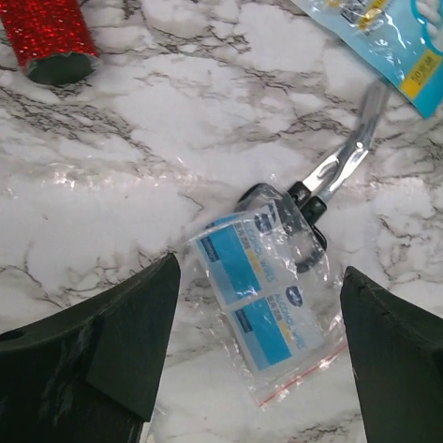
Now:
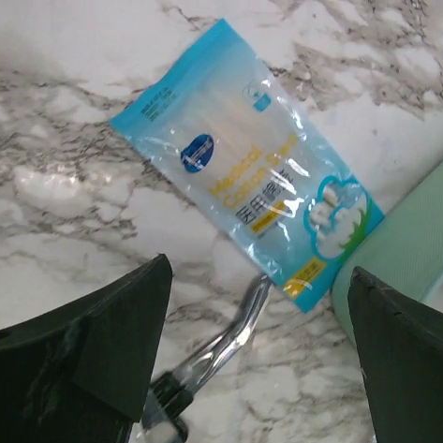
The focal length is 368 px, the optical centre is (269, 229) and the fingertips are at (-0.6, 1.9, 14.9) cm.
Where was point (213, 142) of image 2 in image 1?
out of view
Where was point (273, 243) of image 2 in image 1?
[382, 37]
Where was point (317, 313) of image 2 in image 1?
[439, 119]
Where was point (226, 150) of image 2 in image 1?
out of view
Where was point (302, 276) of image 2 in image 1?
[418, 74]
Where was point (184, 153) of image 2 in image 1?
out of view
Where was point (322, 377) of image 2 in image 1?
out of view
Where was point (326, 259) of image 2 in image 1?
[441, 54]
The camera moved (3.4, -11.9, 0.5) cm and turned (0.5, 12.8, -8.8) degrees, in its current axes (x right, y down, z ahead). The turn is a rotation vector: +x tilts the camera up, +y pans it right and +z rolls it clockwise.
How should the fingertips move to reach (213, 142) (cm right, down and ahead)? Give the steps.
Same point in image 1: out of view, so can't triangulate
Depth ≈ 22.1 cm
Right of the camera = (x − centre x) × depth ÷ focal length = (213 − 269) × 22.1 ÷ 368 = -3.4 cm
Down from the camera = (y − centre y) × depth ÷ focal length = (142 − 229) × 22.1 ÷ 368 = -5.2 cm
From the fingertips = (right, down, depth) − fingertips = (-3.4, -5.2, 22.1) − (-0.6, 1.9, 14.9) = (-2.8, -7.1, 7.2) cm
Is that point where the fingertips would close? no
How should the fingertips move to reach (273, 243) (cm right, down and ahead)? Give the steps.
Same point in image 1: (382, 37)
Lens distortion: small
Corrected for the turn = (382, 37) rotated by (-0.5, -12.8, 8.8) degrees = (322, 63)
Parallax in y = 63 − 243 = -180 px
Pixels from centre = 63 − 229 = -166 px
Depth = (focal length × move down − pixels from centre × move ahead) ÷ parallax = (368 × (-11.9) − (-166) × 0.5) ÷ (-180) = (-4379.2 − (-83)) ÷ (-180) = -4296.2 ÷ (-180) = 23.9 cm
Right of the camera = (x − centre x) × depth ÷ focal length = (273 − 269) × 23.9 ÷ 368 = 0.3 cm
Down from the camera = (y − centre y) × depth ÷ focal length = (243 − 229) × 23.9 ÷ 368 = 0.9 cm
From the fingertips = (right, down, depth) − fingertips = (0.3, 0.9, 23.9) − (-0.6, 1.9, 14.9) = (0.9, -1.0, 9.0) cm
Is that point where the fingertips would close? no
